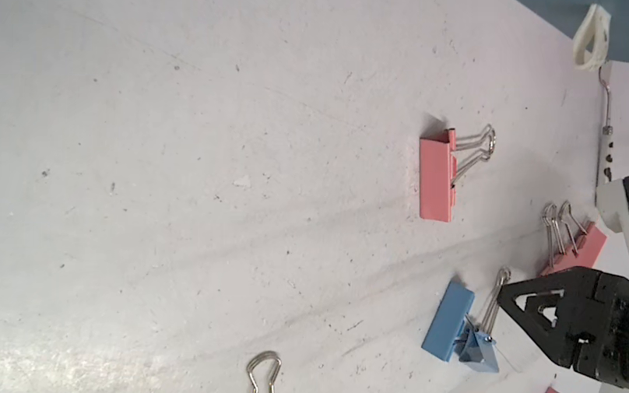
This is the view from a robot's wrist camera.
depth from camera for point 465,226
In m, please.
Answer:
0.386 m.
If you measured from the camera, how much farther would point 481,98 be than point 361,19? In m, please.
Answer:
0.090 m.
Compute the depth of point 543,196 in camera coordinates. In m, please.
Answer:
0.459 m.
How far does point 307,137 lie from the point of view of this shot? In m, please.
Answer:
0.264 m.
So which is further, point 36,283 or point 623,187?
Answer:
Point 623,187.
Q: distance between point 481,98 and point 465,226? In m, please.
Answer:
0.088 m.
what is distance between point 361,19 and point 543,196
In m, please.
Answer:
0.274 m.
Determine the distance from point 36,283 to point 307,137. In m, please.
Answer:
0.134 m.
